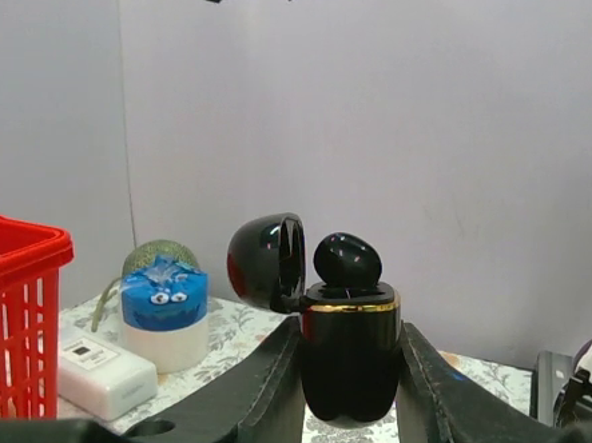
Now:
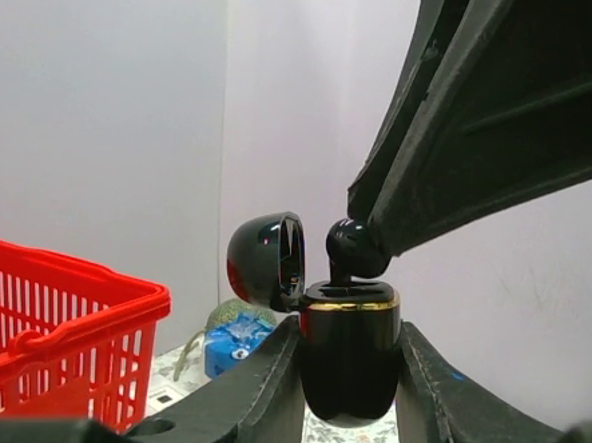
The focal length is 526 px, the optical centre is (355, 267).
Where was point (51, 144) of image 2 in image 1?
out of view
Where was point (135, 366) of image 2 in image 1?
[40, 317]
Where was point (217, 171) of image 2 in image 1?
[119, 105]
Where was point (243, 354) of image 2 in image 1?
[163, 298]
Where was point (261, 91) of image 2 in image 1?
[160, 13]
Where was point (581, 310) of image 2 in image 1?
[502, 232]
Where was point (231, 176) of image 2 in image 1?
[136, 110]
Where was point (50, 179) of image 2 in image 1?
out of view
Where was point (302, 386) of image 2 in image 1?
on the gripper
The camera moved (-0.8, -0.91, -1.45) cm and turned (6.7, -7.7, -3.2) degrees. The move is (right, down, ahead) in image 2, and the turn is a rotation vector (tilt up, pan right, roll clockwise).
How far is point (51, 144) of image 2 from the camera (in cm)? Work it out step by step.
Match in image 1: out of view, so can't triangulate
Depth by eye ~ 68.7 cm
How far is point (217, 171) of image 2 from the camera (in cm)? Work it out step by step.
Match in image 1: (119, 105)
Lens distortion: small
With the camera's turn undone = (119, 105) rotated by (-6.7, 7.7, 3.2) degrees = (212, 166)
Shift in x = 212 - 217 = -5 px, too small to triangulate
Depth by eye ~ 97.4 cm
